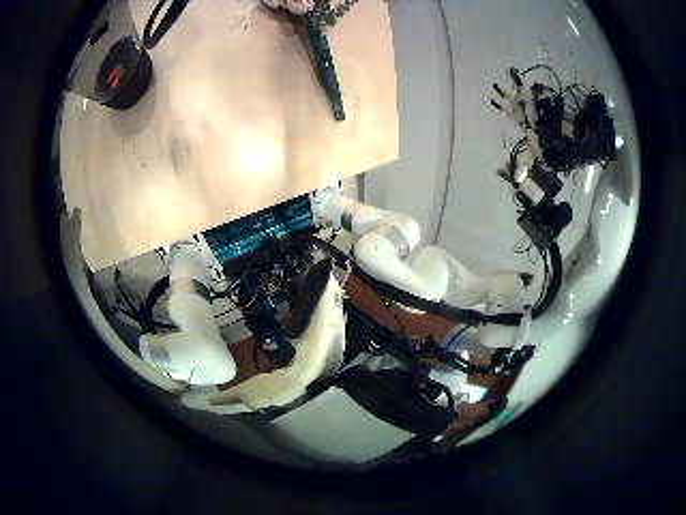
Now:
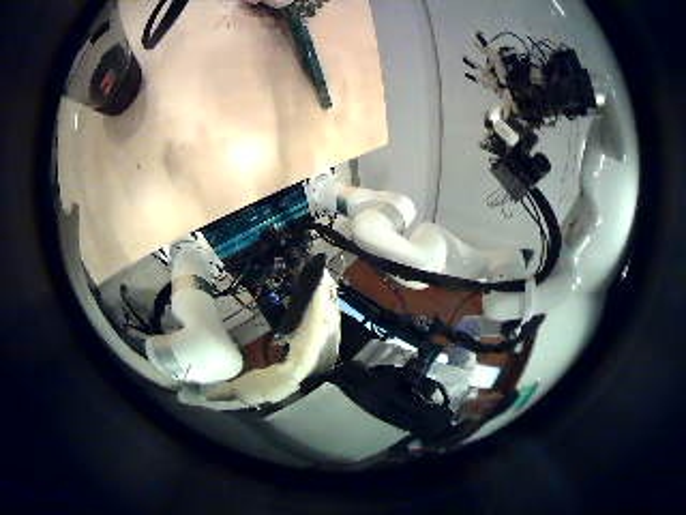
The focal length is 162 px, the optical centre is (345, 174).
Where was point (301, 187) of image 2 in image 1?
[306, 199]
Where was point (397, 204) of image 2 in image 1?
[402, 227]
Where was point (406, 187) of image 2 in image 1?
[411, 204]
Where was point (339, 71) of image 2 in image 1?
[355, 85]
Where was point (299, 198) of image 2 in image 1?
[303, 209]
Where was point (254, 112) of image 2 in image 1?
[265, 120]
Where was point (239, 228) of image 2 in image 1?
[240, 234]
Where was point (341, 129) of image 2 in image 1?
[352, 143]
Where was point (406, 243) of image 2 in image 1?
[407, 269]
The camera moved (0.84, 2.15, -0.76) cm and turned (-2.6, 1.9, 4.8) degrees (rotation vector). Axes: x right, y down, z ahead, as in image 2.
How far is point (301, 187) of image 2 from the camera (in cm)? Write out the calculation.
Match in image 1: (306, 199)
Lens distortion: small
Without the rotation = (306, 199) rotated by (2.6, -1.9, -4.8) degrees = (302, 195)
Shift in y = 195 - 187 = 8 px, too small to triangulate
Depth: about 50.0 cm
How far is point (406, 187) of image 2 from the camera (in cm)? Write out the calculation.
Match in image 1: (411, 204)
Lens distortion: small
Without the rotation = (411, 204) rotated by (2.6, -1.9, -4.8) degrees = (406, 191)
Shift in y = 191 - 187 = 4 px, too small to triangulate
Depth: about 126.1 cm
